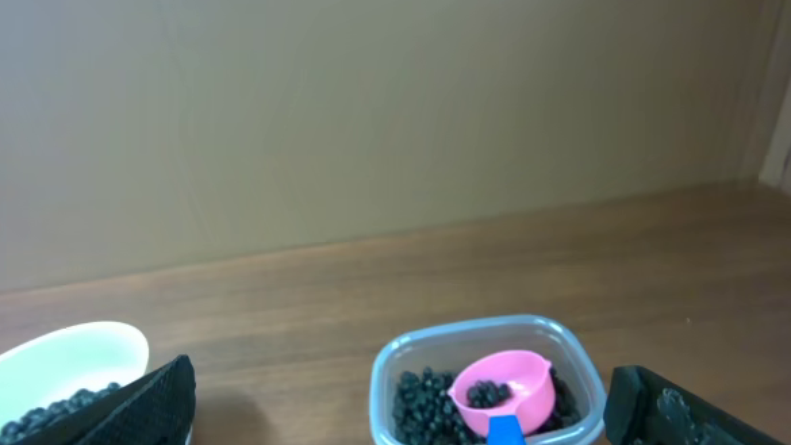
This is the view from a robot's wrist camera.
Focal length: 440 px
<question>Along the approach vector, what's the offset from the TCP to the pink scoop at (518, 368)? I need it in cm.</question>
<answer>Approximately 19.9 centimeters.</answer>
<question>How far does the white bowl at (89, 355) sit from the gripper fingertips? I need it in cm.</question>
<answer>I'd put it at 42.0 centimeters.</answer>
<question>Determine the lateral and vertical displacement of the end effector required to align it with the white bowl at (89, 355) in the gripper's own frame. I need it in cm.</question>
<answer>Aligning the claw with the white bowl at (89, 355) in the end effector's frame takes 28.8 centimeters to the left and 19.8 centimeters down.</answer>
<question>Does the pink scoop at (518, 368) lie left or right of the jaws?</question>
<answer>Right.</answer>
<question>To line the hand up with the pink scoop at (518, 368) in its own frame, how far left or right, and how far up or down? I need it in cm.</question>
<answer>It's 8.7 centimeters to the right and 17.8 centimeters down in the gripper's frame.</answer>
